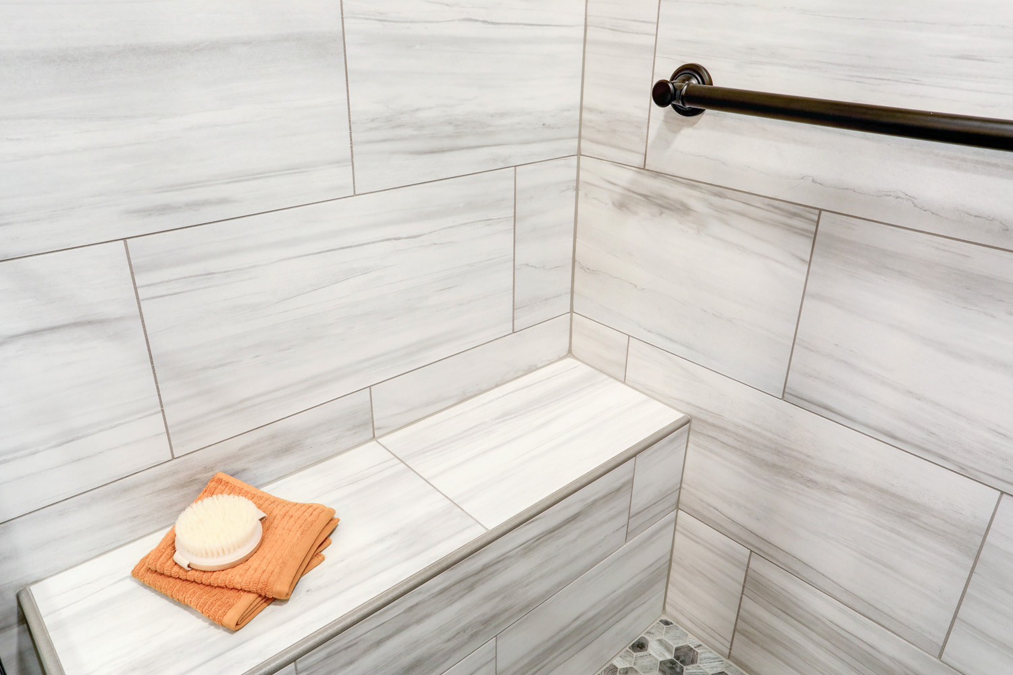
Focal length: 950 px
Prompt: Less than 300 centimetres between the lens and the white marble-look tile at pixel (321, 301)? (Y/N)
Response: Y

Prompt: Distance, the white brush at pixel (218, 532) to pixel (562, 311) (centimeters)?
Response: about 75 centimetres

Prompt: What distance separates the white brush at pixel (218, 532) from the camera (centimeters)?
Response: about 118 centimetres

